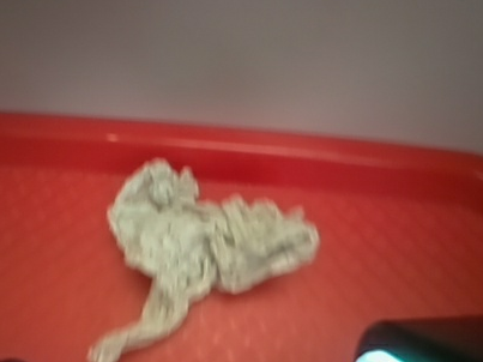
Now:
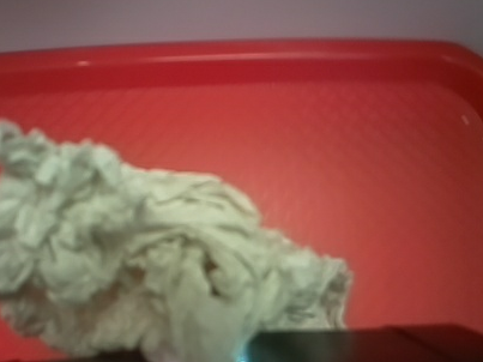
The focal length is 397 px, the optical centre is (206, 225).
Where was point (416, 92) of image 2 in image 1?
[441, 217]
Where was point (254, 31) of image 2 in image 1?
[236, 120]
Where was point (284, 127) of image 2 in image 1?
hidden
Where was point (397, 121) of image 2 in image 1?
[416, 252]
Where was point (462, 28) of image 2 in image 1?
out of view
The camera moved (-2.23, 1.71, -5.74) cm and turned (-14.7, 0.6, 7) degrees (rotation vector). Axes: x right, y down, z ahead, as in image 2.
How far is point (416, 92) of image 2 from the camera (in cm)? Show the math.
Match in image 1: (441, 217)
Lens distortion: too large to triangulate
Depth by eye: about 22.3 cm
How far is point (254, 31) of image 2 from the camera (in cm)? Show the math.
Match in image 1: (236, 120)
Lens distortion: small
Without the rotation = (236, 120) rotated by (14.7, -0.6, -7) degrees = (214, -2)
Parallax in x = 214 - 254 = -40 px
Pixels from centre = 214 - 206 = 8 px
Depth = (focal length * move right - pixels from centre * move ahead) / parallax = (397 * (-2.23) - 8 * (-5.74)) / (-40) = (-885.31 - (-45.92)) / (-40) = -839.39 / (-40) = 21.0 cm
